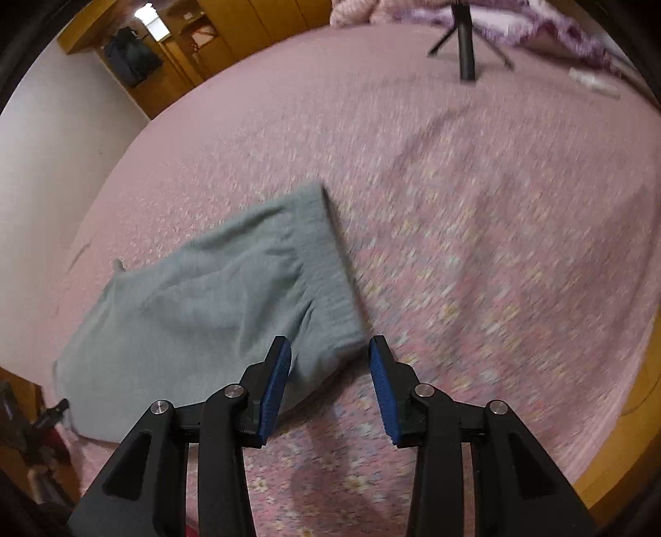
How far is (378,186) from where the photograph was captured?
16.4 cm

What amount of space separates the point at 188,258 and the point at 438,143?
0.707 ft

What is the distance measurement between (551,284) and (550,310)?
15 millimetres

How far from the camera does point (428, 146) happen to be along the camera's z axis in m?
0.168

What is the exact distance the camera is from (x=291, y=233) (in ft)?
0.505

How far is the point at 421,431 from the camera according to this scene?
2.48 inches

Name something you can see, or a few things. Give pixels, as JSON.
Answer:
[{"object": "black tripod", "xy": [467, 41]}]

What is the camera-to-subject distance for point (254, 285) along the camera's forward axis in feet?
0.473

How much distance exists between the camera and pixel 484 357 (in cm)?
9.9

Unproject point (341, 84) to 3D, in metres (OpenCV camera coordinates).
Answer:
(0.013, -0.257, 0.265)

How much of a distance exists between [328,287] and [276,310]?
0.104ft

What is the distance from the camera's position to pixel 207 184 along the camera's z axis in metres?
0.247

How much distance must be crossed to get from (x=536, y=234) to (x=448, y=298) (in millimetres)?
74

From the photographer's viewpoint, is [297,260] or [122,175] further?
[122,175]

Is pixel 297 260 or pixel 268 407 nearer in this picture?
pixel 268 407

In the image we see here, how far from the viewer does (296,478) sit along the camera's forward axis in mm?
104

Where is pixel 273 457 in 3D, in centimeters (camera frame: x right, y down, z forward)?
(-3.2, 9.7, 11.3)

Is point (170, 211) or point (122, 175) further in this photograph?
point (122, 175)
